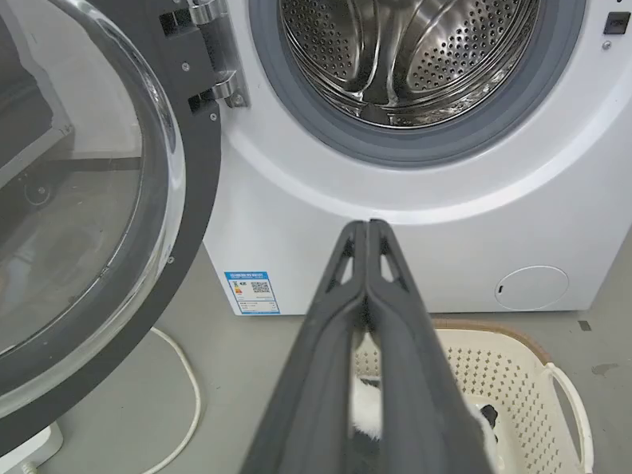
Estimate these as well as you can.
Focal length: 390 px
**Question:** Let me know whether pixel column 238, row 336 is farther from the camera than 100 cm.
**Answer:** No.

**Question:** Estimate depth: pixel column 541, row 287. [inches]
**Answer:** 22.7 in, roughly.

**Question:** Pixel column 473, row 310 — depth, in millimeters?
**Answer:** The depth is 634 mm.

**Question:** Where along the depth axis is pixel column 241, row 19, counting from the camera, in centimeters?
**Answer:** About 39.9 cm.

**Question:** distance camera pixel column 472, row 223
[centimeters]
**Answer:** I'd say 50.5 cm.

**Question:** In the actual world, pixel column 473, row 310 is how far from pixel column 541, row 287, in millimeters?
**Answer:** They're about 116 mm apart.

